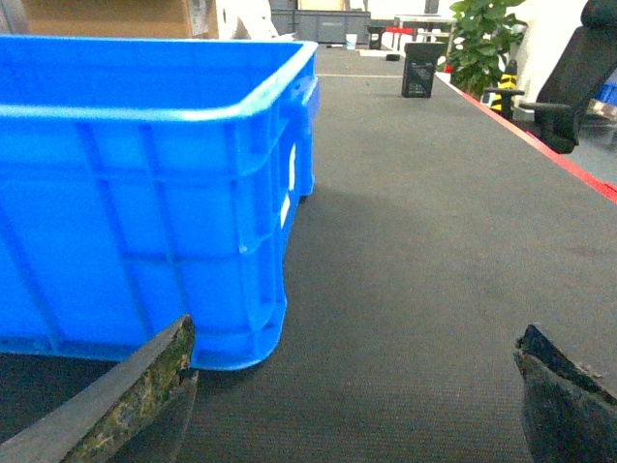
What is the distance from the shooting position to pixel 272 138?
0.692 ft

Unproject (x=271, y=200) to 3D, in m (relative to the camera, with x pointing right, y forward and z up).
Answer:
(-0.021, 0.226, 0.017)

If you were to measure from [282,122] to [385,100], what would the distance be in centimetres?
85.1

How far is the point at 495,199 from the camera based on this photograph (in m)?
0.492

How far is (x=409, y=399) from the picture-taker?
0.785 feet

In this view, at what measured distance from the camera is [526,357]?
0.094m

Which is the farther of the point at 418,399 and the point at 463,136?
the point at 463,136

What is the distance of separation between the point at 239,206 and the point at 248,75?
1.022 feet

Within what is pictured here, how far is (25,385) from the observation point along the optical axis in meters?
0.244

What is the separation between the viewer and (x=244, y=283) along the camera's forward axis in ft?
0.723

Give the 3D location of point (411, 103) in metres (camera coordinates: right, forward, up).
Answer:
(0.260, 0.989, 0.325)

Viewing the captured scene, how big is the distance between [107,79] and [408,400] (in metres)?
0.480

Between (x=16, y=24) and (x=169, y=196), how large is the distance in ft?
4.611

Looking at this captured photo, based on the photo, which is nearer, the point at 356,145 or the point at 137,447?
the point at 137,447

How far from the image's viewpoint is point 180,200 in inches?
7.43

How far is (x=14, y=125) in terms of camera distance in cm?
17.4

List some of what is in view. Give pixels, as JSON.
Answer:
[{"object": "potted plant", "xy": [480, 43]}]

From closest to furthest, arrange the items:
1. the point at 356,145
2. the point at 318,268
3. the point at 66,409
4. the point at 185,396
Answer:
1. the point at 66,409
2. the point at 185,396
3. the point at 318,268
4. the point at 356,145
